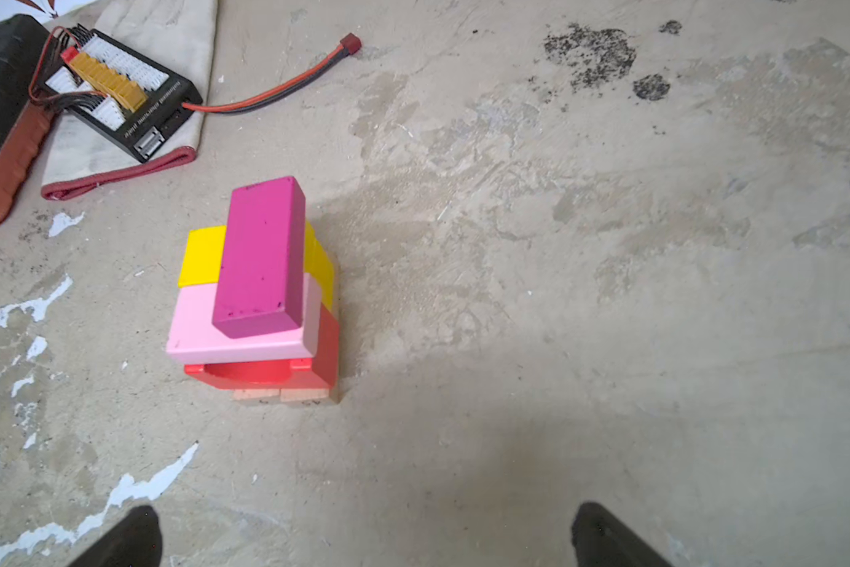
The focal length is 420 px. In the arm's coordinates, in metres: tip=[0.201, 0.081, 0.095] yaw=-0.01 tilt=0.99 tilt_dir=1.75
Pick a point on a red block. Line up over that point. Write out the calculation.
Red block: pixel (310, 373)
Spot straight below the gripper: (420, 532)
Offset right in the image ~ -0.036 m
Offset up in the image ~ 0.054 m
Image right, in the arm's axes = (cos(yaw), sin(yaw)) = (cos(-0.01), sin(-0.01)) = (1.000, -0.010)
Image up, in the arm's axes = (-sin(yaw), cos(yaw)) = (0.010, 1.000)
Move = offset right * image right + offset up * image up = -0.036 * (1.000, -0.010) + 0.054 * (0.010, 1.000) = (-0.035, 0.054) m
New position = tip + move = (0.201, 0.081) + (-0.035, 0.054) = (0.166, 0.135) m
Distance to move = sqrt((-0.035)**2 + 0.054**2) = 0.064 m
Lined up already (within 0.02 m)? 0.064 >= 0.02, so no
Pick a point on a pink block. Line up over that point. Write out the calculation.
Pink block: pixel (260, 278)
Spot straight below the gripper: (420, 532)
Offset right in the image ~ -0.041 m
Offset up in the image ~ 0.077 m
Image right, in the arm's axes = (cos(yaw), sin(yaw)) = (cos(-0.01), sin(-0.01)) = (1.000, -0.010)
Image up, in the arm's axes = (-sin(yaw), cos(yaw)) = (0.010, 1.000)
Move = offset right * image right + offset up * image up = -0.041 * (1.000, -0.010) + 0.077 * (0.010, 1.000) = (-0.040, 0.077) m
New position = tip + move = (0.201, 0.081) + (-0.040, 0.077) = (0.161, 0.158) m
Distance to move = sqrt((-0.040)**2 + 0.077**2) = 0.087 m
Lined up already (within 0.02 m)? 0.087 >= 0.02, so no
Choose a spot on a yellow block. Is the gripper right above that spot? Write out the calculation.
Yellow block: pixel (207, 240)
Spot straight below the gripper: (420, 532)
Offset right in the image ~ -0.081 m
Offset up in the image ~ 0.111 m
Image right, in the arm's axes = (cos(yaw), sin(yaw)) = (cos(-0.01), sin(-0.01)) = (1.000, -0.010)
Image up, in the arm's axes = (-sin(yaw), cos(yaw)) = (0.010, 1.000)
Move = offset right * image right + offset up * image up = -0.081 * (1.000, -0.010) + 0.111 * (0.010, 1.000) = (-0.080, 0.112) m
New position = tip + move = (0.201, 0.081) + (-0.080, 0.112) = (0.121, 0.193) m
Distance to move = sqrt((-0.080)**2 + 0.112**2) = 0.138 m
Lined up (within 0.02 m)? 0.138 >= 0.02, so no
